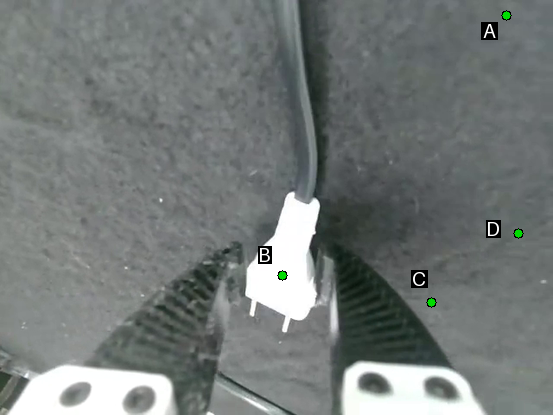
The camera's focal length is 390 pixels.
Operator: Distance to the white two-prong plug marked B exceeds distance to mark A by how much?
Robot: 0.043 metres
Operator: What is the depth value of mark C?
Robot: 0.133 metres
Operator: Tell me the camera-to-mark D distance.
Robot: 0.107 metres
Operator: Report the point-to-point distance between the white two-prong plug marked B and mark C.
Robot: 0.056 metres
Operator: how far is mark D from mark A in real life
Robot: 0.060 metres
